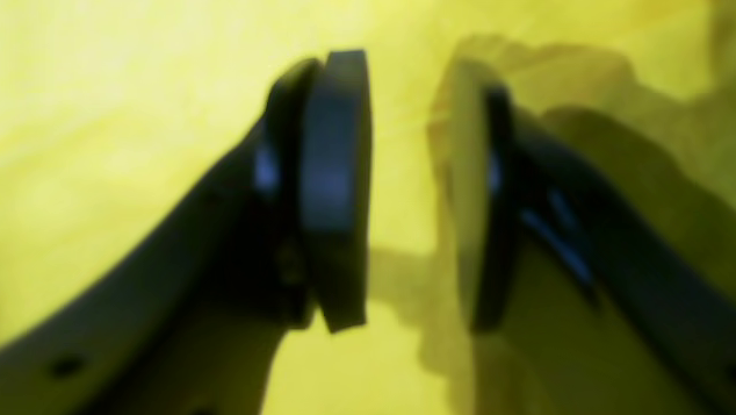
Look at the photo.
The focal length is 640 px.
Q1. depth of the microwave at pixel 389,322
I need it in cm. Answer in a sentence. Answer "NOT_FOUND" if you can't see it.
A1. NOT_FOUND

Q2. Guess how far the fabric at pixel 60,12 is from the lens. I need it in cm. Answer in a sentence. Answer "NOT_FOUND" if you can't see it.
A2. The fabric at pixel 60,12 has a depth from the camera of 21.0 centimetres.

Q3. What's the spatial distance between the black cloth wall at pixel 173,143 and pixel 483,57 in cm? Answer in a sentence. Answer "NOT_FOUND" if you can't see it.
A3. NOT_FOUND

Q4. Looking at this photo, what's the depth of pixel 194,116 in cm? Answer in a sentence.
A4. Pixel 194,116 sits 18.9 centimetres from the camera.

